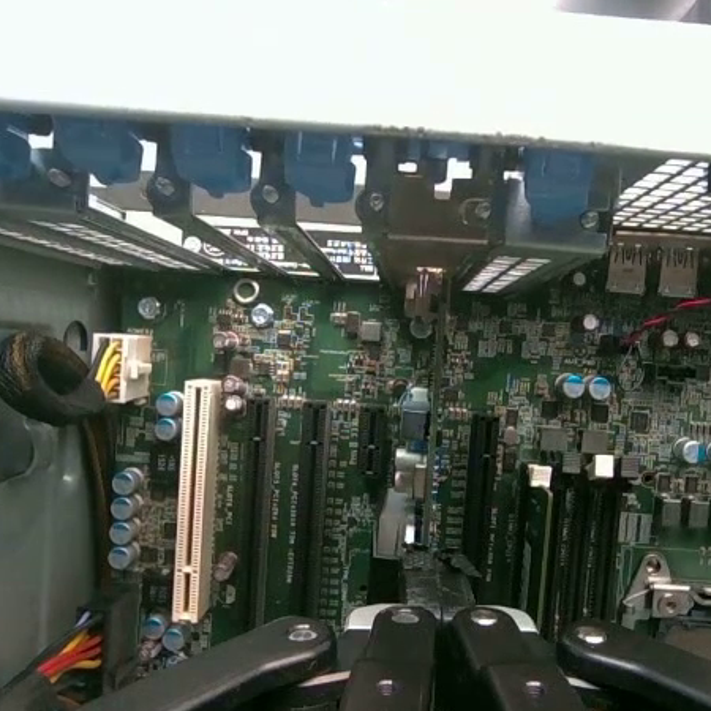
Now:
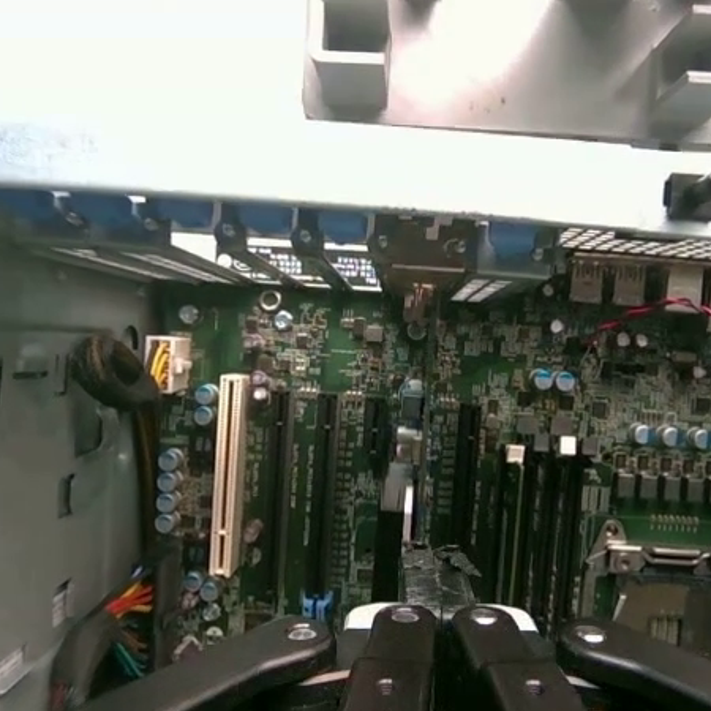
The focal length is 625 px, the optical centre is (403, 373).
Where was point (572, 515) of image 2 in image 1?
[607, 548]
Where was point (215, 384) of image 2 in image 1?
[180, 391]
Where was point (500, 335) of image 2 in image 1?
[520, 333]
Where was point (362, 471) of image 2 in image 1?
[356, 495]
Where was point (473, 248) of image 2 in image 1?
[500, 212]
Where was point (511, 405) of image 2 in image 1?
[533, 416]
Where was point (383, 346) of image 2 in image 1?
[381, 346]
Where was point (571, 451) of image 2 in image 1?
[607, 472]
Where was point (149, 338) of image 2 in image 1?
[97, 336]
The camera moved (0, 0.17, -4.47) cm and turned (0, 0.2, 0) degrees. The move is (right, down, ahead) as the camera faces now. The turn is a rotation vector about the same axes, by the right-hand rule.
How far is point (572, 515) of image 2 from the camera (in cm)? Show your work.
In image 1: (607, 548)
Lens distortion: small
With the camera's turn undone = (607, 548) rotated by (0, -0.2, 0) degrees = (605, 548)
Shift in x = 605 - 572 = 33 px
Pixels from centre = 605 - 403 = 202 px
Depth = (focal length * move right - pixels from centre * move ahead) / shift = (625 * 0 - 202 * (-4.47)) / 33 = (0 - (-902.94)) / 33 = 902.94 / 33 = 27.4 cm
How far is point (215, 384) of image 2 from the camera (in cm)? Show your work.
In image 1: (180, 391)
Lens distortion: small
With the camera's turn undone = (180, 391) rotated by (0, -0.2, 0) degrees = (178, 391)
Shift in x = 178 - 215 = -37 px
Pixels from centre = 178 - 403 = -225 px
Depth = (focal length * move right - pixels from centre * move ahead) / shift = (625 * 0 - (-225) * (-4.47)) / (-37) = (0 - 1005.75) / (-37) = -1005.75 / (-37) = 27.2 cm
